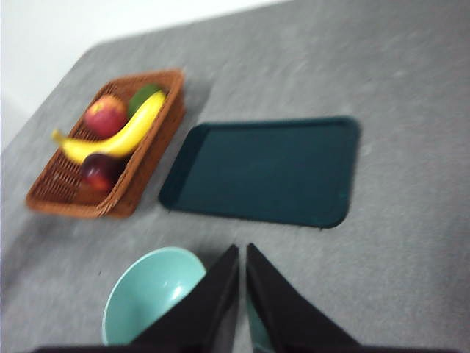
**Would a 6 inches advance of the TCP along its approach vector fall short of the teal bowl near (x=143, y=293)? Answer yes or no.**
Yes.

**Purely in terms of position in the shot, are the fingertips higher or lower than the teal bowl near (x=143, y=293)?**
Higher.

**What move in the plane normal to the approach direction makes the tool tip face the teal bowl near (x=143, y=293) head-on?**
4.4 inches left, 7.5 inches down.

